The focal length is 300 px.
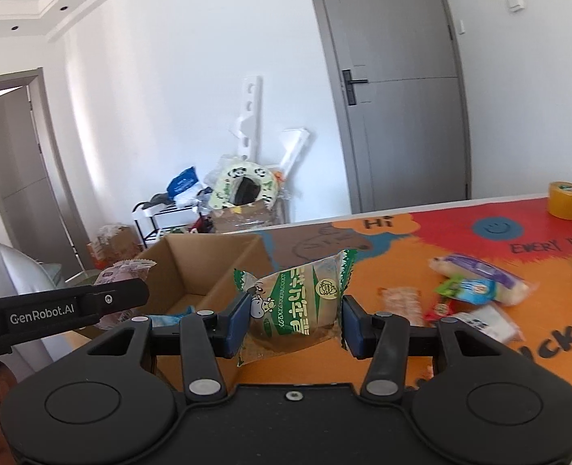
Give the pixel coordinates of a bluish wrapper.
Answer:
[172, 319]

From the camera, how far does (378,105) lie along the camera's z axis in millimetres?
1721

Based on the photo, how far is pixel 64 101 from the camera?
202.1cm

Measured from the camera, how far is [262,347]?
0.132 m

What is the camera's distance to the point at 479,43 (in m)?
1.137

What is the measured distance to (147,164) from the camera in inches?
86.03

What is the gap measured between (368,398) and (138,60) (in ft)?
8.185

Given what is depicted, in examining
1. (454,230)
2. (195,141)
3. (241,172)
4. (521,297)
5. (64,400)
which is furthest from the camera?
(195,141)

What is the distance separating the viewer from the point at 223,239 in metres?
0.364

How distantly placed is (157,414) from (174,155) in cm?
229.8

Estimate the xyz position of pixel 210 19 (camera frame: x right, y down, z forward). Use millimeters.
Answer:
(-519, -1438, 1633)

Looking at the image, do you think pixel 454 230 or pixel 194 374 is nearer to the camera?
pixel 194 374

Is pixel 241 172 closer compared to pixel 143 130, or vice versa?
pixel 241 172

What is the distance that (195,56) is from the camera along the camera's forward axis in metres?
1.765

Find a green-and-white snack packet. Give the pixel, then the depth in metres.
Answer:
(298,303), 0.131 metres

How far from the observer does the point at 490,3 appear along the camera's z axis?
2.786ft

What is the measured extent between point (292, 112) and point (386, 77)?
2.129 feet

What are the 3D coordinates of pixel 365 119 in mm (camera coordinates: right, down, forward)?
(502, -715, 1774)

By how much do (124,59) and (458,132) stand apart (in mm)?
2508

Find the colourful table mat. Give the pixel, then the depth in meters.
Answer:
(407, 261), 0.408 meters
